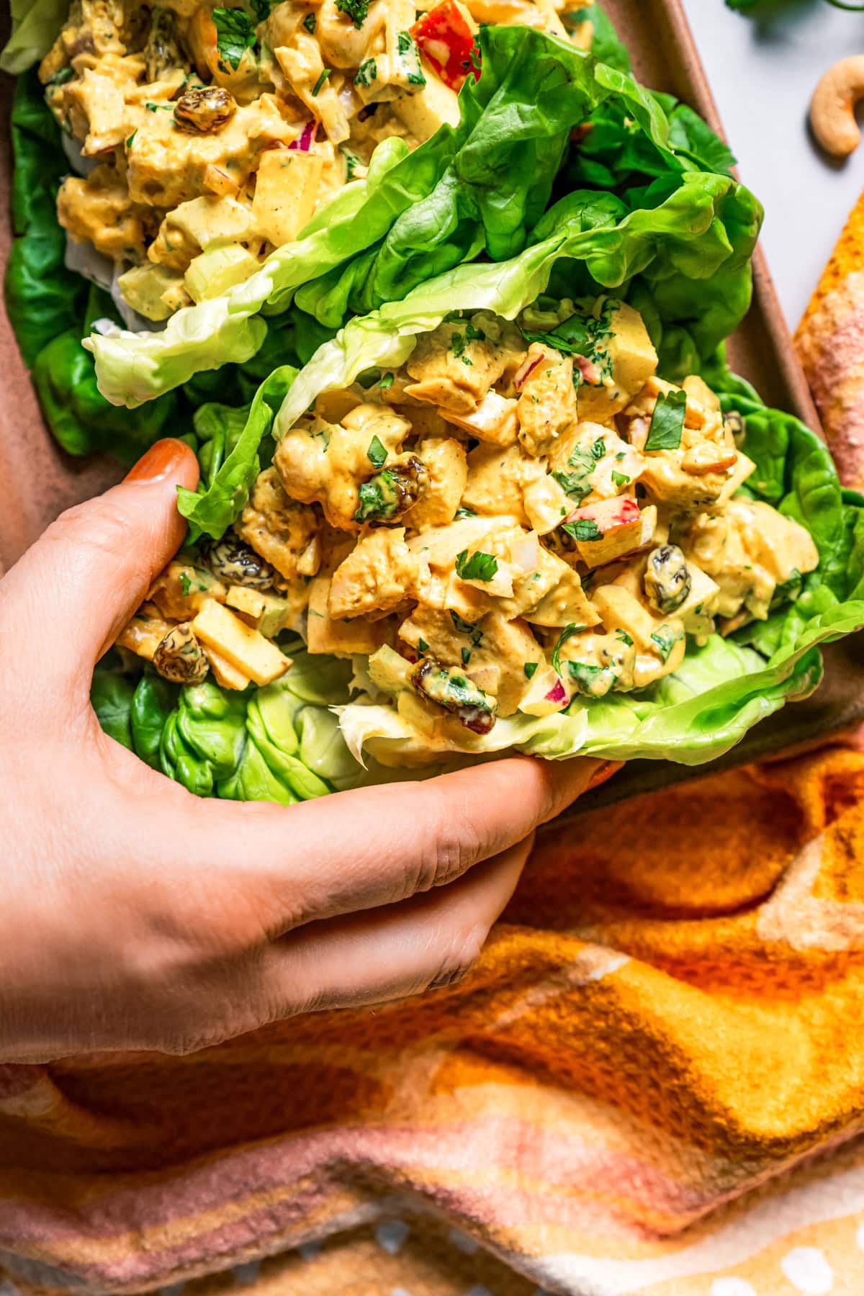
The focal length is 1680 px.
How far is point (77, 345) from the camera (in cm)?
35.2
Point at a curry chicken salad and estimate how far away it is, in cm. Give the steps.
Pixel: (487, 531)
Edges: (124, 628), (752, 468)
Span in the image = sqrt((752 - 124)**2 + (628 - 468)**2) = 648 px
Physical span ~ 12.7 cm
Depth = focal length * physical span / span in the image = 1680 * 12.7 / 648 = 32.9 cm
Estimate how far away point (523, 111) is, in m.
0.308
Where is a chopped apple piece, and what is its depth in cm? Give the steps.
Pixel: (240, 644)
Edges: (199, 613), (283, 674)
Span in the image = sqrt((283 - 199)**2 + (674 - 613)**2) = 104 px
Physical span ~ 2.1 cm
Depth = focal length * physical span / span in the image = 1680 * 2.1 / 104 = 33.9 cm
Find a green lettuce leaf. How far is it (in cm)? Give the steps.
Pixel: (407, 209)
Edges: (106, 395), (625, 74)
Span in the image = sqrt((625 - 106)**2 + (395 - 74)**2) = 610 px
Physical span ~ 11.5 cm
Depth = focal length * physical span / span in the image = 1680 * 11.5 / 610 = 31.7 cm
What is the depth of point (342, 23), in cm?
32.0
